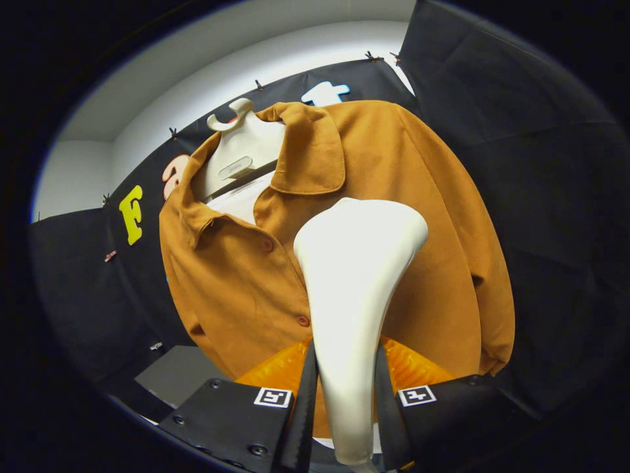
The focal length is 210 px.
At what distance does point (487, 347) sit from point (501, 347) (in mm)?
25

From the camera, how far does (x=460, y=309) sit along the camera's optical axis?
17.0 cm

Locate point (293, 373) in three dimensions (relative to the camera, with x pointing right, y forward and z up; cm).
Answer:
(-1.4, 8.8, -7.9)

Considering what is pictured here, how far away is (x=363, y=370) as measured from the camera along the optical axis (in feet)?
0.312

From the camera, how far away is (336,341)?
0.348 ft

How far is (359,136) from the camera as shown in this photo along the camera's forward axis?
0.193 meters

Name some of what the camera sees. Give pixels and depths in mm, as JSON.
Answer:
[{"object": "glossy white plastic garment steamer", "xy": [351, 289], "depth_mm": 116}]

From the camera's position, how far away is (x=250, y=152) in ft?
0.752

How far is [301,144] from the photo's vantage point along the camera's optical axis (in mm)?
189

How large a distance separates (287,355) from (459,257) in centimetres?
17.9

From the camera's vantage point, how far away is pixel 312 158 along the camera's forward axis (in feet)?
0.625

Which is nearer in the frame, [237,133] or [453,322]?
[453,322]

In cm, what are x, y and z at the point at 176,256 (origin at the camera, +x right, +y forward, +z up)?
(-20.6, 26.8, -3.0)

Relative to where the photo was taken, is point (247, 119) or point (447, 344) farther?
point (247, 119)

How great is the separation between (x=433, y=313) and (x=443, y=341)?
44 millimetres

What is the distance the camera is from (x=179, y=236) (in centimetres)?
26.7

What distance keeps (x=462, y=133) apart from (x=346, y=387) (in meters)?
0.837
